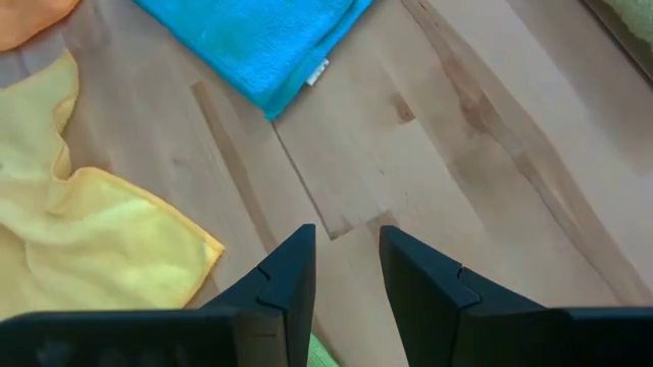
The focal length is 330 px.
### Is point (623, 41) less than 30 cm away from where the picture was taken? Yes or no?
yes

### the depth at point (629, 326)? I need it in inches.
Close to 1.4 in.

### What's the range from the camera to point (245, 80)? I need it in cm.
Approximately 23.5 cm.

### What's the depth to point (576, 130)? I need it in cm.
I'd say 19.5 cm.

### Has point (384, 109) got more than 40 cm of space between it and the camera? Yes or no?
no

